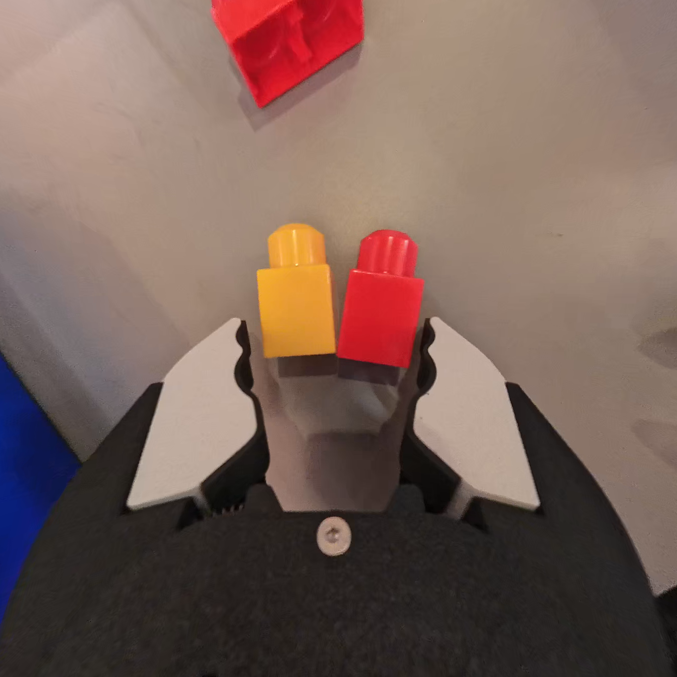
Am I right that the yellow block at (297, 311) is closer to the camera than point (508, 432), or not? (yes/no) no
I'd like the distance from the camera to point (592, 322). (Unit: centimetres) 14.5 cm, roughly.
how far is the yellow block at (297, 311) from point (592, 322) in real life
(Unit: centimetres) Estimated: 14.9 cm.
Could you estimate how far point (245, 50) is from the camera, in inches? Roughly 5.1 in from the viewpoint.
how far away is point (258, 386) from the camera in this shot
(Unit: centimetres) It's 15.6 cm away.
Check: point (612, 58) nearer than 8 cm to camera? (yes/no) no
